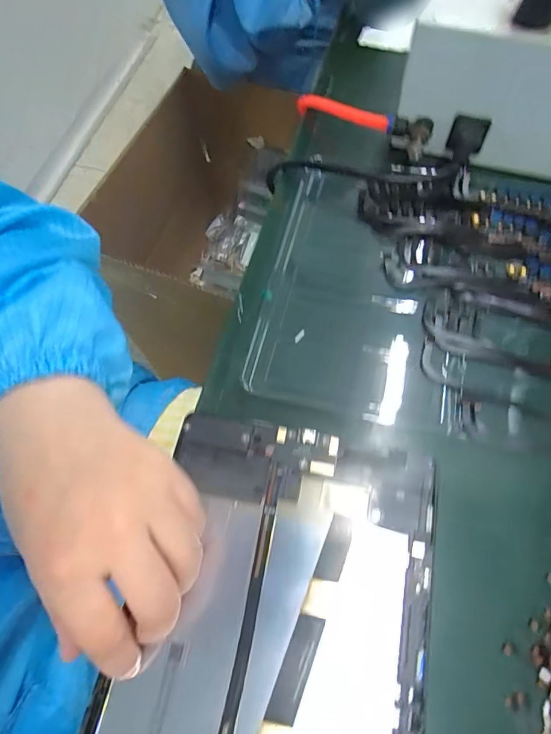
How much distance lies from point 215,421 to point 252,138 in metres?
0.694

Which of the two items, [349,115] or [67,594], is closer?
[67,594]

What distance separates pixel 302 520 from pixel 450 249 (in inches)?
9.06

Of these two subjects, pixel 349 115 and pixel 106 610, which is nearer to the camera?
pixel 106 610

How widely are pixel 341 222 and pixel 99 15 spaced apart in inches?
32.54

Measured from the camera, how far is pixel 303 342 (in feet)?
0.995

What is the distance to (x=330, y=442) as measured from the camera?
0.249m

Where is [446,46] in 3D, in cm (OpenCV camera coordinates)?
(12.0, -22.6, 28.1)

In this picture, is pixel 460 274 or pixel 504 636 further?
pixel 460 274

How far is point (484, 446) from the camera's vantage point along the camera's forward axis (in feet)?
0.869

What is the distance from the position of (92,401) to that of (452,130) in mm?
341

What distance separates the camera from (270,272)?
1.043 ft

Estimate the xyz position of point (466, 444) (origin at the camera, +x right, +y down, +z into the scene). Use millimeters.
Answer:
(122, 49, 266)

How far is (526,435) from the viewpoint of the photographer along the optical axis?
266 millimetres

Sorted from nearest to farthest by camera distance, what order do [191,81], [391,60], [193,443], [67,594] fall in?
[67,594], [193,443], [391,60], [191,81]

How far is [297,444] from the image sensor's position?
251 mm

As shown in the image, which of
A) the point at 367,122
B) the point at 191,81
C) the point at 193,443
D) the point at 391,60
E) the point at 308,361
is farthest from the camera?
the point at 191,81

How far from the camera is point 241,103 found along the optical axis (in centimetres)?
72.0

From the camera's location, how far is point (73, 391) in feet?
0.735

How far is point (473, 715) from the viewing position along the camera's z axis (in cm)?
21.7

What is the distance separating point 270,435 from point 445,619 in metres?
0.137

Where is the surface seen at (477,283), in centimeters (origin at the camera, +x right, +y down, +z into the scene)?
(15.1, -6.3, 30.7)

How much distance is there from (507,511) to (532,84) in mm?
292
